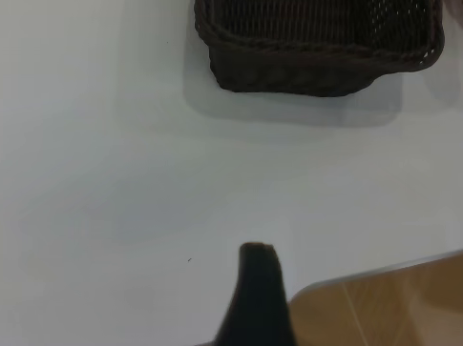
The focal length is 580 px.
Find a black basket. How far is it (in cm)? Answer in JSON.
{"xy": [320, 11], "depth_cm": 57.9}
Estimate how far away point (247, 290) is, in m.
0.103
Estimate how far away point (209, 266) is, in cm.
48.0
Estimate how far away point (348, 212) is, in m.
0.504
